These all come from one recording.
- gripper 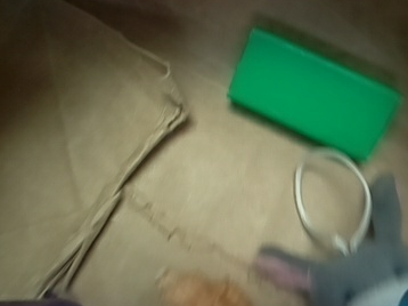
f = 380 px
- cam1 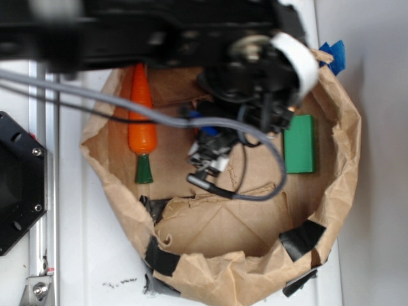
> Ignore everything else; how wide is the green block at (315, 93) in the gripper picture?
Approx. 0.028 metres
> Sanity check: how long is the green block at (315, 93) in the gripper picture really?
Approx. 0.060 metres
